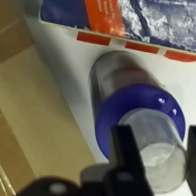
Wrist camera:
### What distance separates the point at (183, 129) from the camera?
I'd say 252 mm.

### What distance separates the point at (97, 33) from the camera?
I'd say 345 mm.

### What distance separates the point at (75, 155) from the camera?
I'd say 338 mm.

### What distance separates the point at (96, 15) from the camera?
I'd say 341 mm.

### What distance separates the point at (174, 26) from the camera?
I'd say 346 mm.

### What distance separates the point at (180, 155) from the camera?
I'd say 177 mm.

